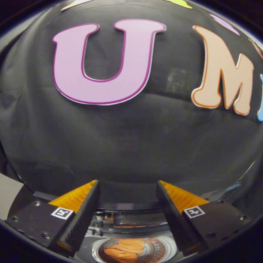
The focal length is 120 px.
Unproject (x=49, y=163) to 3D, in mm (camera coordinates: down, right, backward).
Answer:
(136, -312, -365)

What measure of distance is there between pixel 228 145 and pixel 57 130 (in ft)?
2.06

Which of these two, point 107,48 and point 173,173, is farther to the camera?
point 173,173

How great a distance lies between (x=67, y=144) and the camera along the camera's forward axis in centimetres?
33.3

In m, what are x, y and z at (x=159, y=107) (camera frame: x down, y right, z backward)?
(-0.070, 0.071, -0.294)

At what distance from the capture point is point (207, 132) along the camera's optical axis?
1.090 feet

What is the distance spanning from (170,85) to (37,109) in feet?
1.27

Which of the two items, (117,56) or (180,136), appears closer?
(117,56)

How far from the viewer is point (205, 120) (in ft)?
1.03

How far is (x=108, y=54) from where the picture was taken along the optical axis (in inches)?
9.08

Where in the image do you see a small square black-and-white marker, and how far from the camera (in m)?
(62, 212), 0.055 m

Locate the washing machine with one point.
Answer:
(131, 233)

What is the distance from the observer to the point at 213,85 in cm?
25.5

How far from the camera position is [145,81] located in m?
0.26

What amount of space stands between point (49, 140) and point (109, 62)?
12.58 inches

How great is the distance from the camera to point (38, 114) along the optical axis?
285 millimetres

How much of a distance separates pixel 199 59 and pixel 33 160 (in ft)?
2.31

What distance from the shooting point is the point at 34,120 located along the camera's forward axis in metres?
0.29
